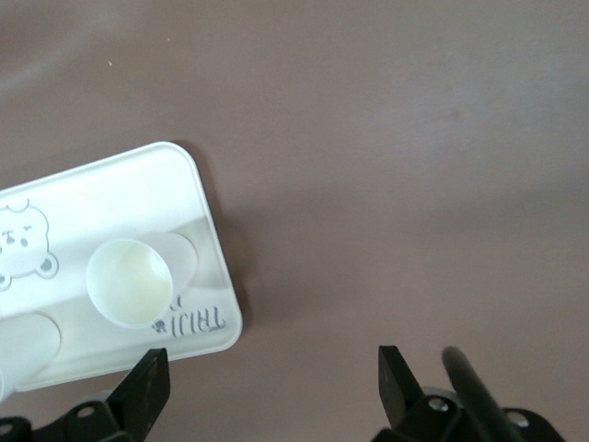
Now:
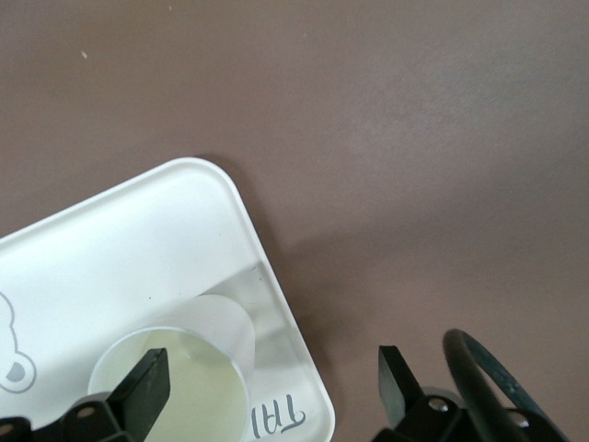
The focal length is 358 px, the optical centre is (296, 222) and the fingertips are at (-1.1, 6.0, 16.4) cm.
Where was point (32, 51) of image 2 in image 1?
[78, 57]
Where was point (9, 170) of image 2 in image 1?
[53, 134]
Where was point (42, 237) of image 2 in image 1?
[69, 180]
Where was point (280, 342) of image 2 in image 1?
[214, 272]
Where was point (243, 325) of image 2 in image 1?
[190, 256]
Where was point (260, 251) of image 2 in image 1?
[206, 211]
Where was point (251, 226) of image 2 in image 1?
[203, 193]
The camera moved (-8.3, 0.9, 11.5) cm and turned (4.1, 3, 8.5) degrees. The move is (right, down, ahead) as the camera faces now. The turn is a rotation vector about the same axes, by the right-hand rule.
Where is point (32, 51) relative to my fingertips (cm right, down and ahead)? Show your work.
Match in image 1: (78, 57)
Lens distortion: small
Without the rotation = (78, 57) rotated by (-4.1, -3, -8.5) degrees = (37, 117)
Shift in y = 117 - 51 = 66 px
Pixels from centre = 117 - 222 = -105 px
Depth = (focal length × move down - pixels from centre × move ahead) / shift = (358 × 0.9 - (-105) × 11.5) / 66 = (322.2 - (-1207.5)) / 66 = 1529.7 / 66 = 23.2 cm
Right of the camera ≈ -17.3 cm
Down from the camera ≈ -11.3 cm
From the fingertips = (right, down, depth) - fingertips = (-17.3, -11.3, 23.2) - (-1.1, 6.0, 16.4) = (-16.2, -17.3, 6.8) cm
Between the fingers? no
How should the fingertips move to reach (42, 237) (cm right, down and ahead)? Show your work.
Match in image 1: (69, 180)
Lens distortion: small
Without the rotation = (69, 180) rotated by (-4.1, -3, -8.5) degrees = (40, 241)
Shift in y = 241 - 237 = 4 px, too small to triangulate
Estimated depth ≈ 24.1 cm
Right of the camera ≈ -17.4 cm
Down from the camera ≈ 1.0 cm
From the fingertips = (right, down, depth) - fingertips = (-17.4, 1.0, 24.1) - (-1.1, 6.0, 16.4) = (-16.3, -5.0, 7.7) cm
Between the fingers? no
